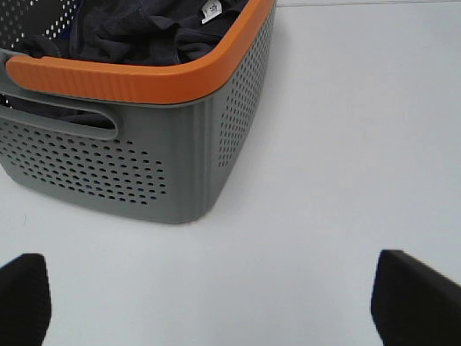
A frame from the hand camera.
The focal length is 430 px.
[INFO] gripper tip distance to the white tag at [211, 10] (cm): 43.1
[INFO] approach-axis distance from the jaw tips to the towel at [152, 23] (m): 0.410
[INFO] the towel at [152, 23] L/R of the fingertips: left
